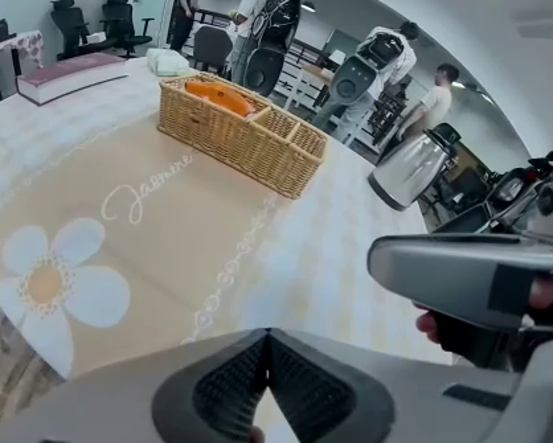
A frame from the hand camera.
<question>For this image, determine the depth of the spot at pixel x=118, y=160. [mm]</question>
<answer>248mm</answer>
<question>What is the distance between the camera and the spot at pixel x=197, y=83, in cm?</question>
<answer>31.9cm</answer>
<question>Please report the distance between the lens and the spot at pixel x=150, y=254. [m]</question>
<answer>0.194m</answer>
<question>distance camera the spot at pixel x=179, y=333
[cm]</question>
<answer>16.0cm</answer>
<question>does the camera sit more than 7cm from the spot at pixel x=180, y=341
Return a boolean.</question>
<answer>true</answer>
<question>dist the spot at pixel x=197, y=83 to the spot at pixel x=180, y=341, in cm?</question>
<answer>40.9cm</answer>
